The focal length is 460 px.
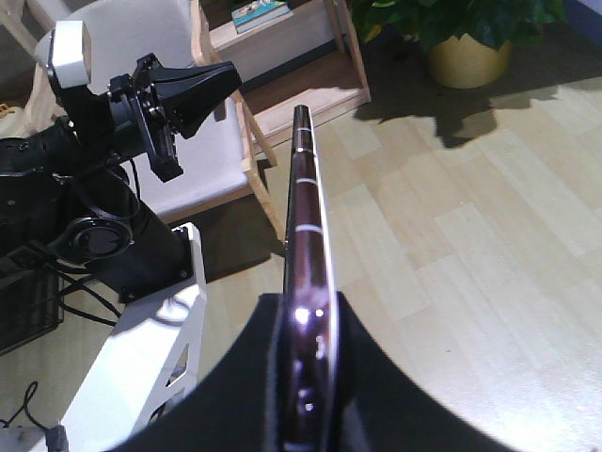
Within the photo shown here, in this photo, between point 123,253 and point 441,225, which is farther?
point 441,225

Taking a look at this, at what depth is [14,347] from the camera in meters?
1.634

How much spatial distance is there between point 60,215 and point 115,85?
0.417 feet

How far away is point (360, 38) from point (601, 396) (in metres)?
1.178

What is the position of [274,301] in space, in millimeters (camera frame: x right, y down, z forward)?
(-6, 21, 108)

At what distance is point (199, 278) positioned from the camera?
55.9cm

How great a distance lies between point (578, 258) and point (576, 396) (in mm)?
352

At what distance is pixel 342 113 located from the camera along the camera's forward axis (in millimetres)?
1834

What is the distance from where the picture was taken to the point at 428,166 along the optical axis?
5.041ft

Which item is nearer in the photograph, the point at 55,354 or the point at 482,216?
the point at 482,216

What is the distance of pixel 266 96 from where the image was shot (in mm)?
1951

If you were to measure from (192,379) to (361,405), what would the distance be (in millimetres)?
527

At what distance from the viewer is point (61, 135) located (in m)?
0.400

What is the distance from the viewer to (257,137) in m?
1.652

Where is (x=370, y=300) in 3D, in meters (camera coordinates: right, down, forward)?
(0.196, 0.255, 1.325)

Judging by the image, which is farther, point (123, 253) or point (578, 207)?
point (578, 207)

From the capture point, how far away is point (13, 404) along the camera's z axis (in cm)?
150.0

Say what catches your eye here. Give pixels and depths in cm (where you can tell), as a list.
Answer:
- pale wooden shelf (306, 92): 187.9 cm
- potted plant (475, 48)
- phone (306, 208): 12.7 cm
